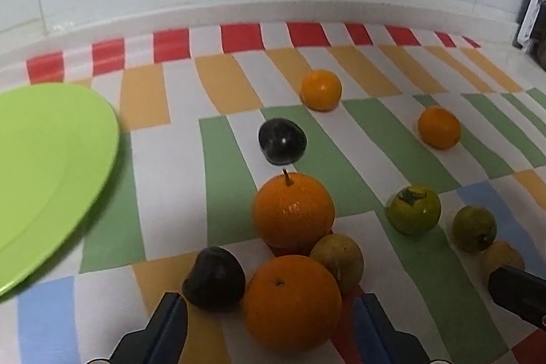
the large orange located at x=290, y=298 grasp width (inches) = 1.5
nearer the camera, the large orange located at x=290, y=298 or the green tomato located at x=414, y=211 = large orange
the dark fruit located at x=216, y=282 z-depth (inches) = 5.8
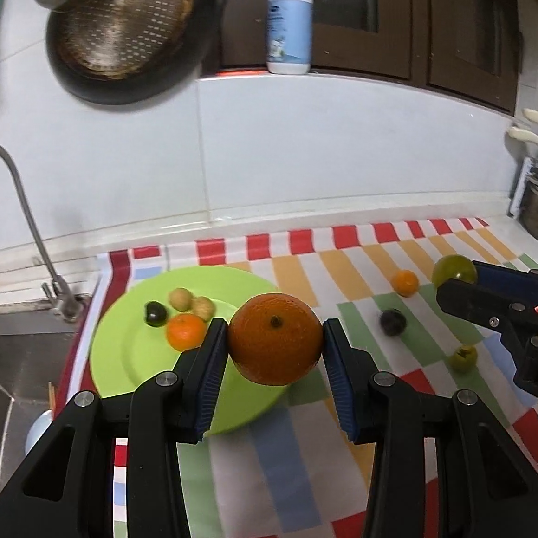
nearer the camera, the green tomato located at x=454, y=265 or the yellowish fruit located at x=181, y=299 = green tomato
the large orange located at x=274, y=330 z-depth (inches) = 3.8
